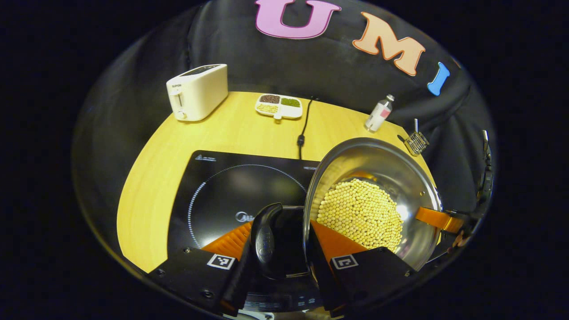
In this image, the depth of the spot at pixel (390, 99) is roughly 34.6 centimetres.
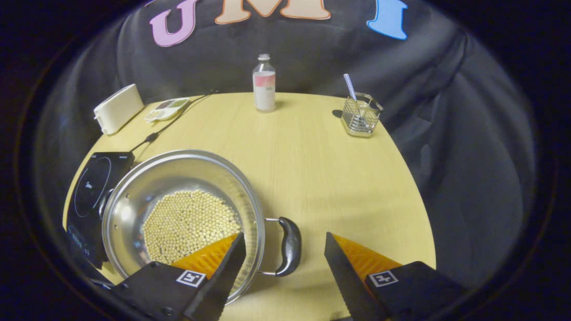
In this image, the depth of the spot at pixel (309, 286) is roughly 16.2 centimetres.
